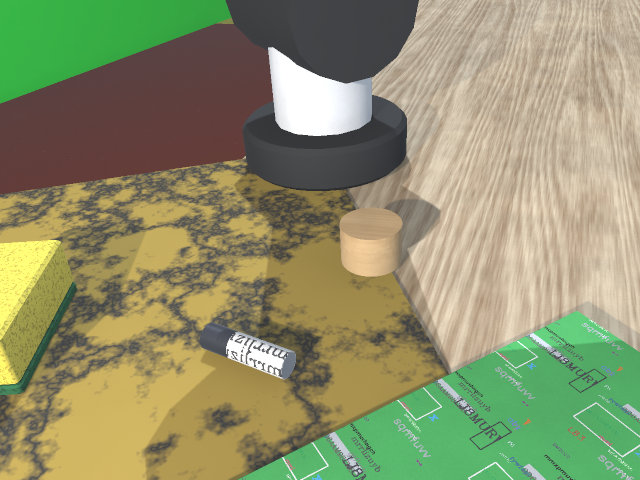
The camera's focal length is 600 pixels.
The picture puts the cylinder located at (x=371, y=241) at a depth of 346 millimeters.
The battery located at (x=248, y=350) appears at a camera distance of 293 millimeters.
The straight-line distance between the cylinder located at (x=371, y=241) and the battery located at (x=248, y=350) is 99 millimeters.
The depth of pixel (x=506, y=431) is 247 millimeters.
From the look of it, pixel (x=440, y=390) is 268 millimeters from the camera.
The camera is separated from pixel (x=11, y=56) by 3663 millimeters.
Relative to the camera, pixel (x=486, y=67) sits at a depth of 693 millimeters.
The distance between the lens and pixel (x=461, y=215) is 418 millimeters.
